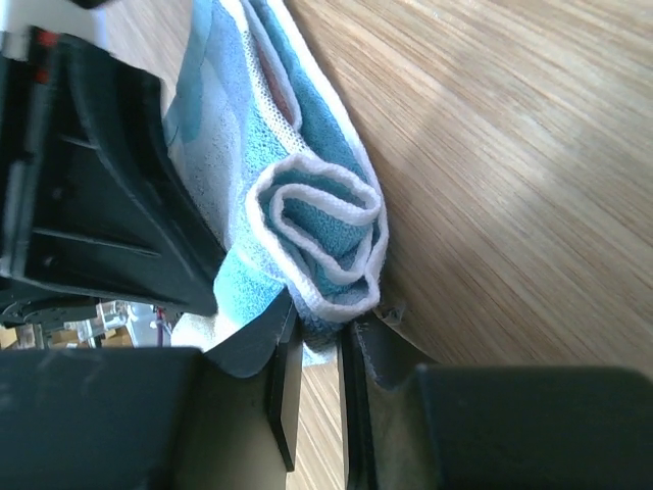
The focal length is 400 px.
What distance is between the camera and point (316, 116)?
13.9cm

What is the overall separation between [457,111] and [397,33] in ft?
0.101

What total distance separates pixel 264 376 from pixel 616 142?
76 mm

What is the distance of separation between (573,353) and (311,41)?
12.8 cm

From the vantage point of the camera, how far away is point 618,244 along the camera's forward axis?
0.249ft

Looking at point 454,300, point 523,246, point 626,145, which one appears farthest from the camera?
point 454,300

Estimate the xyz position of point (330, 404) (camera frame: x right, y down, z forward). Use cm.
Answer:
(0.1, 7.5, 18.7)

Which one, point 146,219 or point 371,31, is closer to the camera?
point 371,31

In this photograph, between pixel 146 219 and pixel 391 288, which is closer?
pixel 391 288

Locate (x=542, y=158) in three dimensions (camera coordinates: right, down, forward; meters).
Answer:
(0.046, -0.018, 0.085)

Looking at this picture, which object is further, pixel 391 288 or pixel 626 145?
pixel 391 288

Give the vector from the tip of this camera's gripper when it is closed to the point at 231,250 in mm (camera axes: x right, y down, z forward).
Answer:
(-34, -16, 4)

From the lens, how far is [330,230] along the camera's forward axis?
12.6 centimetres

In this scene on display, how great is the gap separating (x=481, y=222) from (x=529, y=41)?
4.1 cm

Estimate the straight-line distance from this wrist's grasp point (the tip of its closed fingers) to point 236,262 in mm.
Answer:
34

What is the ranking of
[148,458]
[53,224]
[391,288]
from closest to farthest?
[148,458], [391,288], [53,224]

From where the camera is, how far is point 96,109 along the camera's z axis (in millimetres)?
153

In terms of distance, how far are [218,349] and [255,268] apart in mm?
59

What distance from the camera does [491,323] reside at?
0.104m

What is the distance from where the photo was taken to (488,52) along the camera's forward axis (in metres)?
0.090

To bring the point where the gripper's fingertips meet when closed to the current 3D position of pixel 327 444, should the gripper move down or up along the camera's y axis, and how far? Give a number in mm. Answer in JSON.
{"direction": "down", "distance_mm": 81}

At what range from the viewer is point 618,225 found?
75 mm

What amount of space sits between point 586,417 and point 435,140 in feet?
0.285

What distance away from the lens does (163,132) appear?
0.197m

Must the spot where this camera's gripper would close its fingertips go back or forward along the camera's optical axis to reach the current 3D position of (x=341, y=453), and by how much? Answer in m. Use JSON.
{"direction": "forward", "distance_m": 0.037}

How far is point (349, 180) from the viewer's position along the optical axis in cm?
12.5

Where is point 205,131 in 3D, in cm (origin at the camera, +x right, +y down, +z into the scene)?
(-5.9, -5.5, 19.2)
